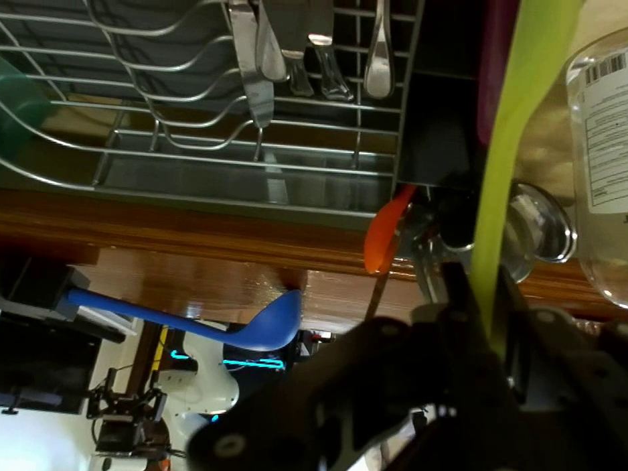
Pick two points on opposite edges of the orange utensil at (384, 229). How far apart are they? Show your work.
Physical size ≈ 4.9 cm
Edge pixels: (371, 273), (395, 196)
Size in the image = √((395 - 371)² + (273 - 196)²) = 81 px
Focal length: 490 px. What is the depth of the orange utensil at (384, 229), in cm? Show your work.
Distance = focal length · physical size / size in the image = 490 · 4.9 / 81 = 29.6 cm
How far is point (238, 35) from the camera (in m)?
0.323
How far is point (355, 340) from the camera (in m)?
0.114
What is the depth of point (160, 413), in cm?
108.7
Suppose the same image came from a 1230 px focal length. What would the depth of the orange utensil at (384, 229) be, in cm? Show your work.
Distance = focal length · physical size / size in the image = 1230 · 4.9 / 81 = 74.4 cm
